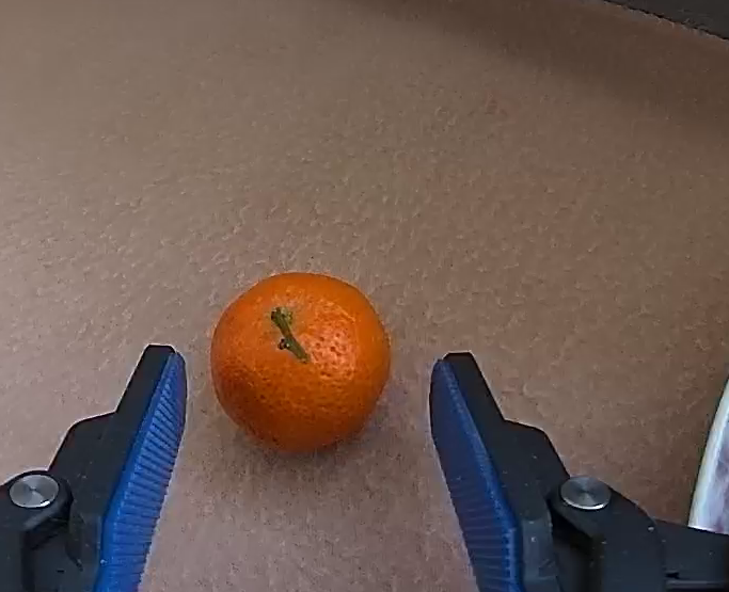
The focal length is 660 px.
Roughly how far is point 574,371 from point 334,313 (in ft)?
0.188

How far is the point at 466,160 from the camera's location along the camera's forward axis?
16.9 centimetres

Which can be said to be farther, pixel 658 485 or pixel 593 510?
pixel 658 485

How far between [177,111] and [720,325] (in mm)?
163

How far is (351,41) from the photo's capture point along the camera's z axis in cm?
19.1

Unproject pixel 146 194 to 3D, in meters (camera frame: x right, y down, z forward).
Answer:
(-0.061, -0.028, 0.176)

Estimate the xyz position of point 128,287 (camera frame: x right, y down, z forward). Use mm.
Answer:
(-61, -1, 164)

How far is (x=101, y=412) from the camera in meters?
0.150

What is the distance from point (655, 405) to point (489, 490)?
0.234 ft

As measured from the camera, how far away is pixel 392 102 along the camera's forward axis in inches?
7.09

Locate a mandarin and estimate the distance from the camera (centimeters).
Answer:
(299, 376), 12.1 centimeters

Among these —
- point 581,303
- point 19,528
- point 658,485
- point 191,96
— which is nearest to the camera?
point 19,528

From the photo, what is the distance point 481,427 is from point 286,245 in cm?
8.4

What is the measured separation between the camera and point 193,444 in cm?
14.5

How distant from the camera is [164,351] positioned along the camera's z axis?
0.374 feet

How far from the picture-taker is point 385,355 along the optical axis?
0.133 m

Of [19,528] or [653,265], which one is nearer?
[19,528]

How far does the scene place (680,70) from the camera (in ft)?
0.542
